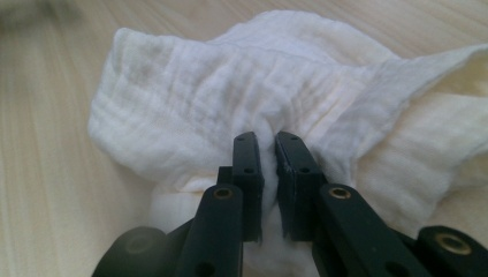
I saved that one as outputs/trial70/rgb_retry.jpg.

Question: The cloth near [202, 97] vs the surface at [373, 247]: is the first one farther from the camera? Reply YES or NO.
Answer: YES.

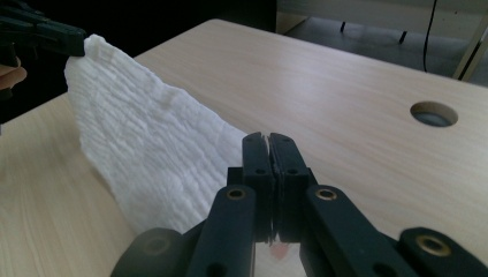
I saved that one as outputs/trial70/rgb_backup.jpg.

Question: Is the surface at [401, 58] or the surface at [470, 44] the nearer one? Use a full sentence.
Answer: Comparing the surface at [401, 58] and the surface at [470, 44], the smaller distance from the camera belongs to the surface at [470, 44].

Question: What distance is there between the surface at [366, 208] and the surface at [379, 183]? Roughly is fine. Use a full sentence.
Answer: The real-world distance between the surface at [366, 208] and the surface at [379, 183] is approximately 0.03m.

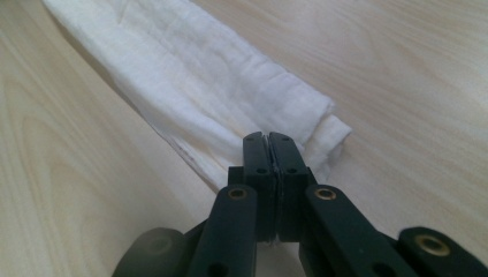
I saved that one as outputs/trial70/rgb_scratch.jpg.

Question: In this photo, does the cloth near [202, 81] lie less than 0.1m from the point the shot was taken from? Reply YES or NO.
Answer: NO.

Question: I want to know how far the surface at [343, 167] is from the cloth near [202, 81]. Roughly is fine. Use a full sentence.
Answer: The vector from the surface at [343, 167] to the cloth near [202, 81] has a length of 0.09m.

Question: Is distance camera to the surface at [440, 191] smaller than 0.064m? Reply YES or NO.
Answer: NO.

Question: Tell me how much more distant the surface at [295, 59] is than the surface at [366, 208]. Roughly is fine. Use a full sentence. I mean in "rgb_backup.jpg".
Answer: The distance from the camera to the surface at [295, 59] exceeds that to the surface at [366, 208] by 0.21m.

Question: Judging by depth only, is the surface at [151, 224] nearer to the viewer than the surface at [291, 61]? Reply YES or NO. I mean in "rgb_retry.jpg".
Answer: YES.

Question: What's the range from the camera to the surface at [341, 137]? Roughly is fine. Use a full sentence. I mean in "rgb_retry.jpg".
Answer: The depth of the surface at [341, 137] is 0.10m.

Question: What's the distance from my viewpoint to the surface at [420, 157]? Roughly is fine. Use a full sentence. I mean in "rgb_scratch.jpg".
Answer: The depth of the surface at [420, 157] is 0.11m.

